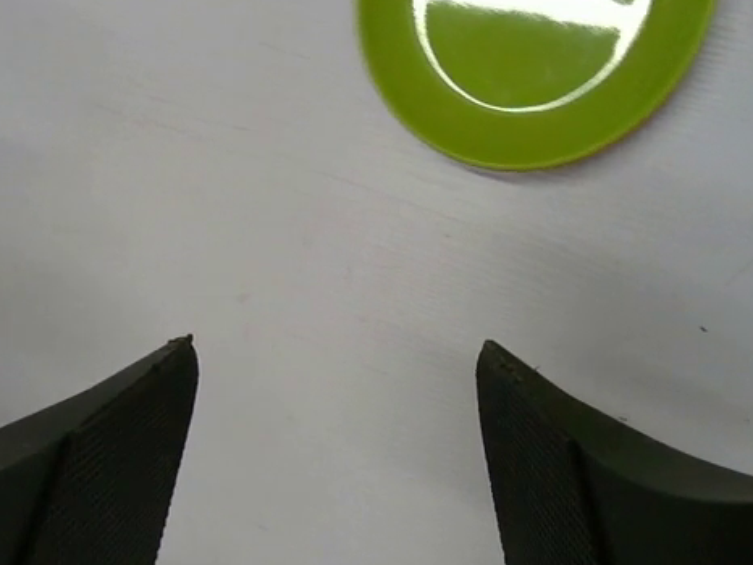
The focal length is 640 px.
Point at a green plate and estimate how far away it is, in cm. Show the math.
Location: (532, 15)
Endpoints: (359, 27), (705, 27)
Size in pixels = 705 - 359 = 346 px
True size ≈ 14.6 cm
Distance from the camera = focal length · true size / size in pixels = 640 · 14.6 / 346 = 27.0 cm
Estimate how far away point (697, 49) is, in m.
0.249
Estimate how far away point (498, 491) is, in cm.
12.7
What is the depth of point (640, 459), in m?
0.080
